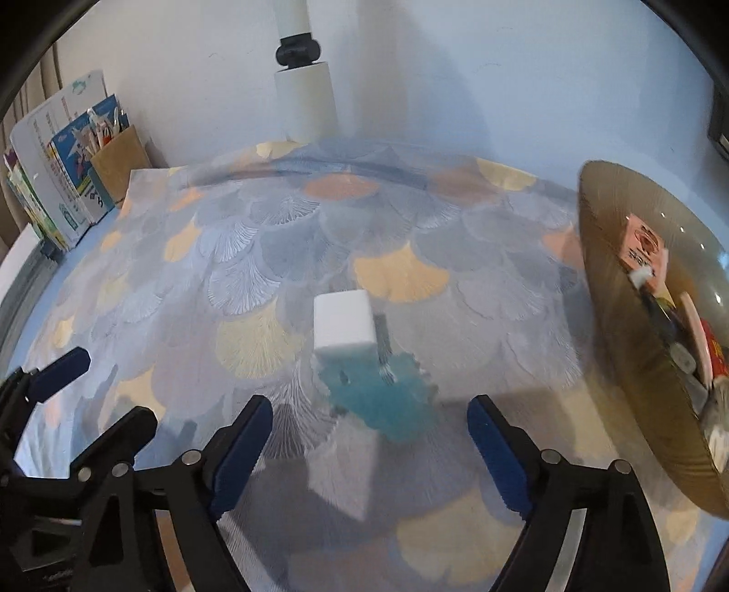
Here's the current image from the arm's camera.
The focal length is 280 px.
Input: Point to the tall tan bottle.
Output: not in frame
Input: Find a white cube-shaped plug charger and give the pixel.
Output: [344, 324]
